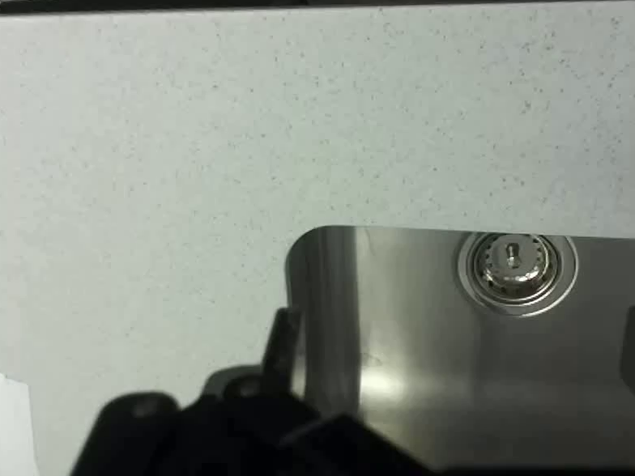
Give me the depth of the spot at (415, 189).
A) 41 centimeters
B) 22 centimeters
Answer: A) 41 centimeters
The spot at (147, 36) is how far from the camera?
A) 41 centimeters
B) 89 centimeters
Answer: A) 41 centimeters
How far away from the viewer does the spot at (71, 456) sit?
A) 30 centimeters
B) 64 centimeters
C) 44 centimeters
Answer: B) 64 centimeters
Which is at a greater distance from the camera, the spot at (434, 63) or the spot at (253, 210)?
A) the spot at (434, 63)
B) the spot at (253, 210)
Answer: B) the spot at (253, 210)
